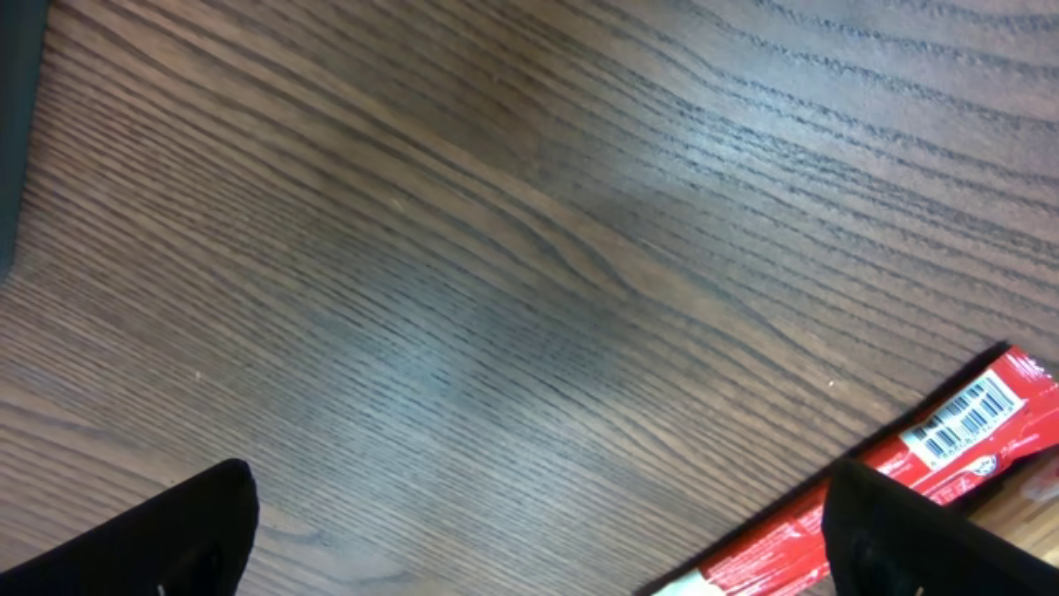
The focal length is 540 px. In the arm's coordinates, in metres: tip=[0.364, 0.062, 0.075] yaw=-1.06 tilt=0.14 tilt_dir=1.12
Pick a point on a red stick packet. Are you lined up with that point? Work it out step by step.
Red stick packet: at (995, 424)
Spot straight below the gripper: (549, 318)
Gap right in the picture ≈ 0.141 m
Gap up in the picture ≈ -0.027 m
Picture right, in the arm's axes = (cos(yaw), sin(yaw)) = (cos(-1.06), sin(-1.06)) = (0.489, -0.872)
Picture up, in the arm's axes = (-sin(yaw), cos(yaw)) = (0.872, 0.489)
Move = gap right · picture right + gap up · picture up = 0.141 · (0.489, -0.872) + (-0.027) · (0.872, 0.489) = (0.045, -0.136) m
New position = tip + move = (0.364, 0.062) + (0.045, -0.136) = (0.409, -0.074) m
Distance to move = √(0.045² + (-0.136)²) = 0.143 m
Lined up (within 0.02 m)? 0.143 ≥ 0.02, so no
